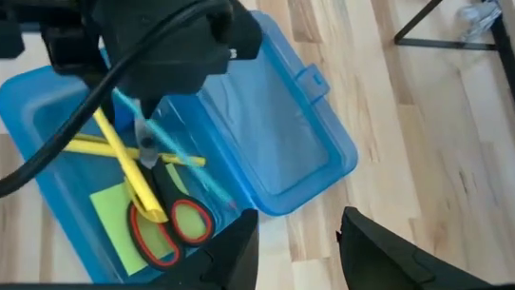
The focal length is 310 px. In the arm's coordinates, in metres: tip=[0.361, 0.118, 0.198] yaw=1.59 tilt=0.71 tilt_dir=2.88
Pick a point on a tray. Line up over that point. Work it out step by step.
Tray: pixel (66, 208)
Spot straight below the gripper: (230, 253)
Error right in the picture: about -0.145 m
Error up in the picture: about 0.033 m
Picture right, in the arm's axes = (cos(yaw), sin(yaw)) = (cos(1.59), sin(1.59)) = (-0.019, 1.000)
Picture up, in the arm's axes = (-sin(yaw), cos(yaw)) = (-1.000, -0.019)
Move = error right * picture right + error up * picture up = -0.145 * (-0.019, 1.000) + 0.033 * (-1.000, -0.019) = (-0.030, -0.146) m
New position = tip + move = (0.361, 0.118) + (-0.030, -0.146) = (0.331, -0.028) m
Distance to move = sqrt((-0.030)^2 + (-0.146)^2) = 0.149 m
Lined up to begin with (within 0.02 m)? 0.149 >= 0.02, so no
